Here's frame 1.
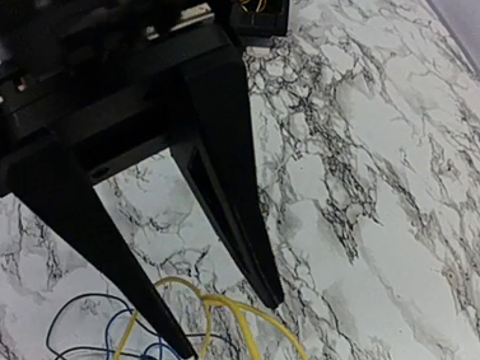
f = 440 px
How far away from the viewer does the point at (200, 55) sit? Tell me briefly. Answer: Roughly 4.8 inches.
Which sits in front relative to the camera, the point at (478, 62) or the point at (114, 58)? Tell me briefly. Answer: The point at (114, 58) is in front.
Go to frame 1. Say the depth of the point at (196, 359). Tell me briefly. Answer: Looks like 12.4 inches.
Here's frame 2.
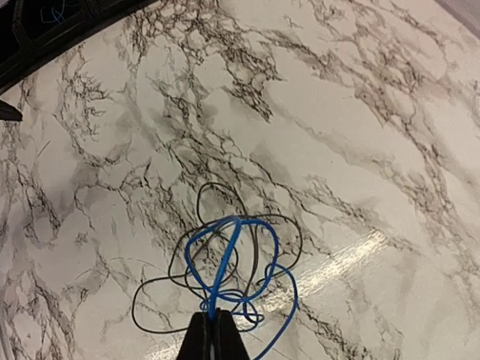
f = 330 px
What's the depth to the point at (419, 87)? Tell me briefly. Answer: Its depth is about 12.8 inches.
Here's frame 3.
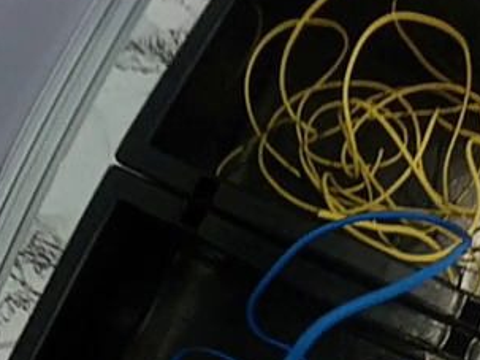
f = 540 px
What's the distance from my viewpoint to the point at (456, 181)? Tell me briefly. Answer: Approximately 8.8 inches.
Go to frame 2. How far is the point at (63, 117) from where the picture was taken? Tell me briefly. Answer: 15.5 inches or so.
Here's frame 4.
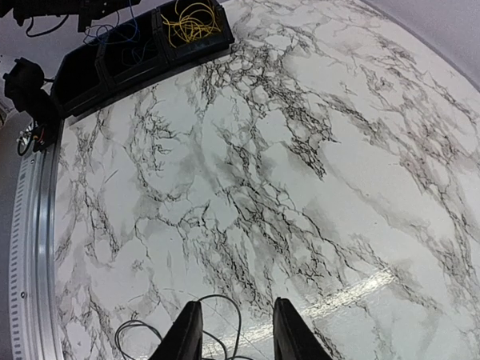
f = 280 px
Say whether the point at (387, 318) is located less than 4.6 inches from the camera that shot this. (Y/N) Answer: N
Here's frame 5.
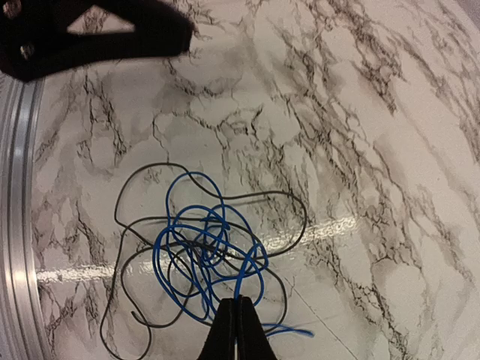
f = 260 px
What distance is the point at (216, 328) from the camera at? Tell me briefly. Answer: Maybe 2.8 inches.
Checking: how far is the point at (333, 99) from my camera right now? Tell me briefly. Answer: I'd say 8.9 inches.
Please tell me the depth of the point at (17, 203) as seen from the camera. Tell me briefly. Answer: Estimated at 8.5 inches.
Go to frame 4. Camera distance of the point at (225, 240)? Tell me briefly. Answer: That's 11.6 inches.
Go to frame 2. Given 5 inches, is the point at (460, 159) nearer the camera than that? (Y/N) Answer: N
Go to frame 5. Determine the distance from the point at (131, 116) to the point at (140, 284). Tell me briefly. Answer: About 6.0 inches, straight-line.
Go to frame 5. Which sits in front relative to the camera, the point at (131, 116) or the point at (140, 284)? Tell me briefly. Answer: The point at (140, 284) is closest.
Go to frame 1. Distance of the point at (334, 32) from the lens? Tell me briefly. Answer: It's 23.2 inches away.
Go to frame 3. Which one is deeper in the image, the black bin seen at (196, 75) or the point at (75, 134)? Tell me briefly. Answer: The point at (75, 134), it's more distant.
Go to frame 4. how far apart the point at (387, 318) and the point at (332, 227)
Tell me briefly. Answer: About 4.4 inches.
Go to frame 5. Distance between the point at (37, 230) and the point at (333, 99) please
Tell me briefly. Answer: Looks like 12.6 inches.
